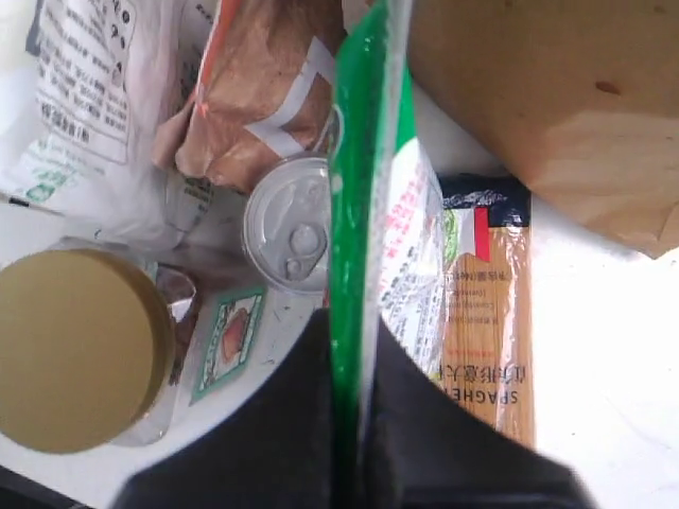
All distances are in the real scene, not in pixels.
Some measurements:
Kindly provide the distance between the spot at pixel (x=112, y=240) and the spot at pixel (x=509, y=284). Tell me briefly. Answer: approx 24.0 centimeters
Which would the camera see as farther away: the spot at pixel (x=645, y=143) or the spot at pixel (x=122, y=364)? Answer in a sentence. Answer: The spot at pixel (x=122, y=364) is farther.
The spot at pixel (x=131, y=356) or the spot at pixel (x=355, y=19), farther from camera? Tell me briefly. Answer: The spot at pixel (x=355, y=19).
Is the spot at pixel (x=536, y=294) or the spot at pixel (x=112, y=240) the nearer one? Tell me briefly. Answer: Going with the spot at pixel (x=112, y=240).
How far does the camera sit from the spot at pixel (x=509, y=284)? Tell me briefly. Answer: 34.2 centimeters from the camera.
Determine the distance from the spot at pixel (x=355, y=19) to the spot at pixel (x=122, y=364). Answer in a sentence. Answer: My estimate is 27.4 centimeters.
Could you work out the distance between the spot at pixel (x=645, y=143) and the spot at pixel (x=131, y=356)? Tell me briefly. Answer: 22.8 centimeters or so.
